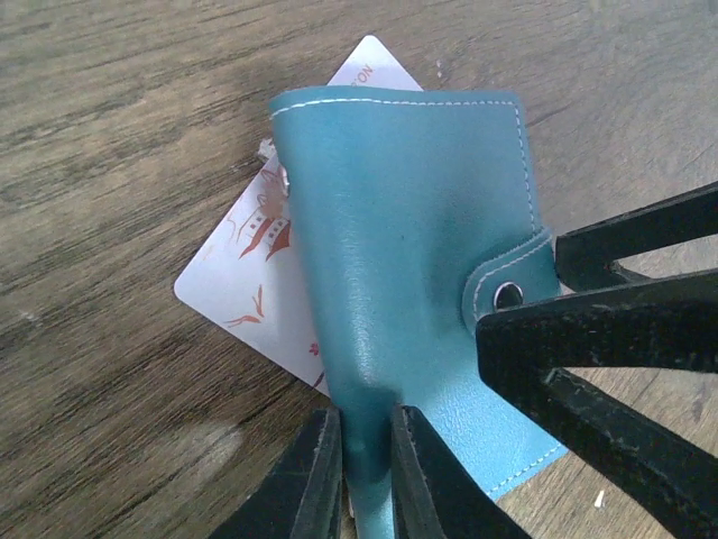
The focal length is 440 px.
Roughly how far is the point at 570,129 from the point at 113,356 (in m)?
0.163

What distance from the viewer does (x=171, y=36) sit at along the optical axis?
93mm

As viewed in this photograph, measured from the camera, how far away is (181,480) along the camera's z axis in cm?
8.8

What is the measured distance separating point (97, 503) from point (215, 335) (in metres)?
0.037

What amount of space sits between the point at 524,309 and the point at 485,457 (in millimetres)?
49

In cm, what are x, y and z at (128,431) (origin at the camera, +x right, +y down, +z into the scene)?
(-4.5, 3.0, 8.4)

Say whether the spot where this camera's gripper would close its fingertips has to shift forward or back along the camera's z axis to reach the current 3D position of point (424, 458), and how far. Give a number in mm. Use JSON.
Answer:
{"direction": "back", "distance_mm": 27}

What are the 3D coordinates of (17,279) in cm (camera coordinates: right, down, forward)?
(-6.1, 0.1, 7.7)

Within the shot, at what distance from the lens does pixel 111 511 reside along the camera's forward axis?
81 mm

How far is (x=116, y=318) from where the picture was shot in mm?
84

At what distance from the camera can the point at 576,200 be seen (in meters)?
0.161

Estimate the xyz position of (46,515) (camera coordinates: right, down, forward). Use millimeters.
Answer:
(-56, 43, 76)

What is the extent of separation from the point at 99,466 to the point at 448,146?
9.9 cm

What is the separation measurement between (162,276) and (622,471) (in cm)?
9.0

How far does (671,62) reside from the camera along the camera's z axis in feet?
0.682

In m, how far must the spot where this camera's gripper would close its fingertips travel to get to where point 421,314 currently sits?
0.029

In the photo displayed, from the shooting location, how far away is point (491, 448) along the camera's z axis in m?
0.110

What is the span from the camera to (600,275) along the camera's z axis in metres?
0.118

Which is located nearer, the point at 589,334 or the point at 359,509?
the point at 589,334

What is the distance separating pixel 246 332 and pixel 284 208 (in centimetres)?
3.0

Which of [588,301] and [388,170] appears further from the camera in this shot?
[388,170]

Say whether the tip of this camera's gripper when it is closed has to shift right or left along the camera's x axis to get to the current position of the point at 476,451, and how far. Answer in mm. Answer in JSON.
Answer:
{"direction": "right", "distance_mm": 27}

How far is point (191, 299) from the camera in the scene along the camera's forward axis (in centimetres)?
9.1

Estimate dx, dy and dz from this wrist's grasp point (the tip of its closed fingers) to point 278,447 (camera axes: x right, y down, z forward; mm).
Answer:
(-20, 4, 4)

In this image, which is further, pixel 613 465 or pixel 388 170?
pixel 388 170
